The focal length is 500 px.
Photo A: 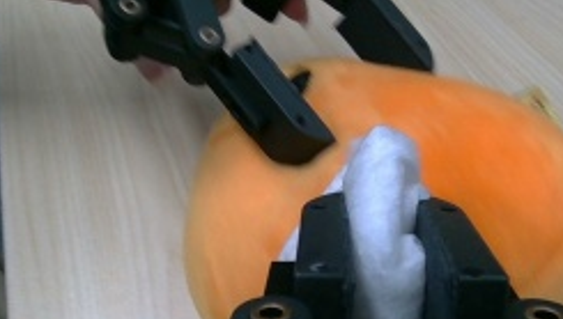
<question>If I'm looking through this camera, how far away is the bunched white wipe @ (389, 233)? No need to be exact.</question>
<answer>I'd say 3 in.</answer>
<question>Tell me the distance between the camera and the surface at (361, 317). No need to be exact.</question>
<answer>It's about 3 in away.</answer>
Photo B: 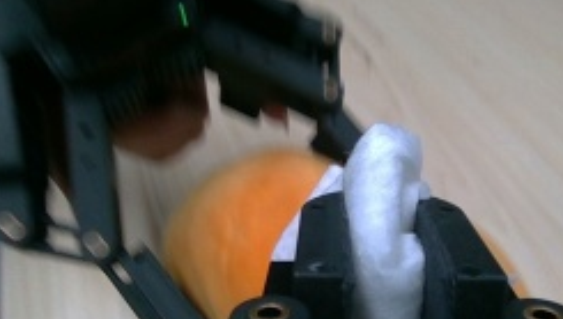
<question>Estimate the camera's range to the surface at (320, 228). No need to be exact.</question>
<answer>Roughly 3 in from the viewpoint.</answer>
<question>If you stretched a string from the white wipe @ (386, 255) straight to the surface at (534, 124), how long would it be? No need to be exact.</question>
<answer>About 12 in.</answer>
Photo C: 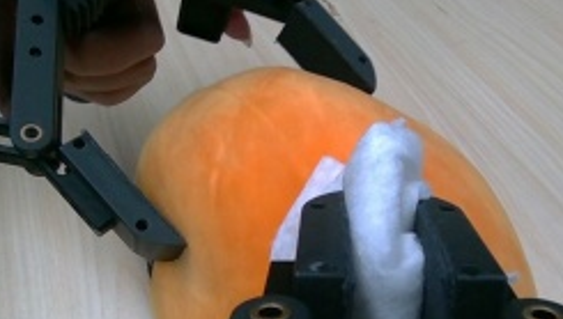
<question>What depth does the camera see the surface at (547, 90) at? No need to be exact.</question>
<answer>It's 13 in away.</answer>
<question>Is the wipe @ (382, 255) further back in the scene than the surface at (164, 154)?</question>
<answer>nope</answer>
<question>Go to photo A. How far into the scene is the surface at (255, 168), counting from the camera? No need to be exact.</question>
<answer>6 in, roughly.</answer>
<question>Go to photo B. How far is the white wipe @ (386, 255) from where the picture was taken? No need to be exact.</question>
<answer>The camera is 3 in from the white wipe @ (386, 255).</answer>
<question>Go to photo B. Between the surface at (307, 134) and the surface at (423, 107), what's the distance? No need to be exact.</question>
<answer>The distance is about 3 in.</answer>
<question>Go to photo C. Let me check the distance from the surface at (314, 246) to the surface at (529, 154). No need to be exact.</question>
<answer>My estimate is 10 in.</answer>
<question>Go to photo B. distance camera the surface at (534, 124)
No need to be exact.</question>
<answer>I'd estimate 13 in.</answer>
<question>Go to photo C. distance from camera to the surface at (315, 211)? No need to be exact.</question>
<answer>Around 4 in.</answer>
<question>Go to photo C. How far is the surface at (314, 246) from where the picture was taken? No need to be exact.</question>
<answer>Roughly 3 in.</answer>
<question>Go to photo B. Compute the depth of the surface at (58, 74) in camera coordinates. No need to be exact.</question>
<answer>It's about 6 in away.</answer>
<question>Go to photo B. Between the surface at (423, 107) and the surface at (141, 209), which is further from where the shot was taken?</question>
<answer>That would be the surface at (423, 107).</answer>
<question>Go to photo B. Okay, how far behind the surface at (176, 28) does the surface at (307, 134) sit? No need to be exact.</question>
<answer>7 in.</answer>
